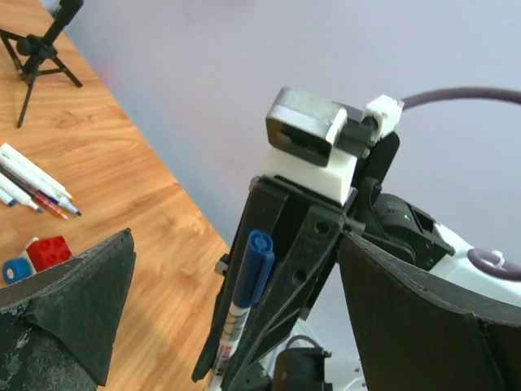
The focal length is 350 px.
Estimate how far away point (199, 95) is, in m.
0.692
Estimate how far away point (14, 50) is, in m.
0.523
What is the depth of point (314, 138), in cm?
19.2
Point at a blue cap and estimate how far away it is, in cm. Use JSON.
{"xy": [259, 257], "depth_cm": 15.2}
